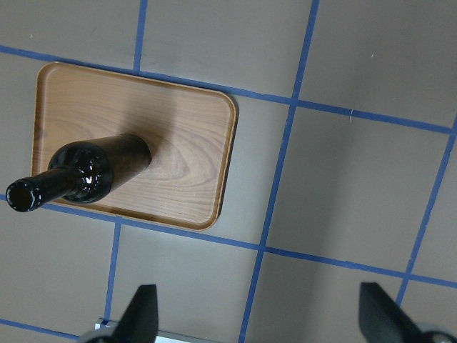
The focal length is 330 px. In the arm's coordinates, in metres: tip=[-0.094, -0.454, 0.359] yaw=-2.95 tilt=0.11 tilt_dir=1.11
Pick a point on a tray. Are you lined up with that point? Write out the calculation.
Tray: at (186, 123)
Going straight down, the gripper lands at: (253, 165)
Offset right in the image ≈ -0.104 m
Offset up in the image ≈ 0.065 m
Image right, in the arm's axes = (cos(yaw), sin(yaw)) = (cos(-2.95), sin(-2.95)) = (-0.982, -0.190)
Image up, in the arm's axes = (-sin(yaw), cos(yaw)) = (0.190, -0.982)
Move = offset right × image right + offset up × image up = -0.104 × (-0.982, -0.190) + 0.065 × (0.190, -0.982) = (0.114, -0.044) m
Target = tip + move = (-0.094, -0.454) + (0.114, -0.044) = (0.020, -0.498) m
Distance to move = √(0.114² + (-0.044)²) = 0.122 m
Lined up (within 0.02 m)? 0.122 ≥ 0.02, so no
